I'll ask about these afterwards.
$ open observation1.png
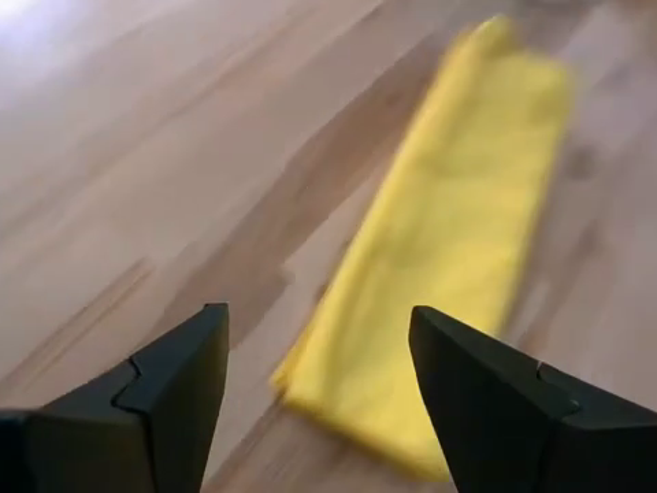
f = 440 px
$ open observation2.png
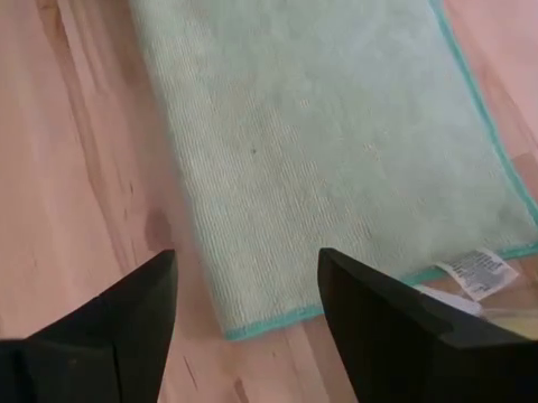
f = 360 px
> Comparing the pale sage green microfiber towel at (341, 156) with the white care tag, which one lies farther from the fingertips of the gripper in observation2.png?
the white care tag
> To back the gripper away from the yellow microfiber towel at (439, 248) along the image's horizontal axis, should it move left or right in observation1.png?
left
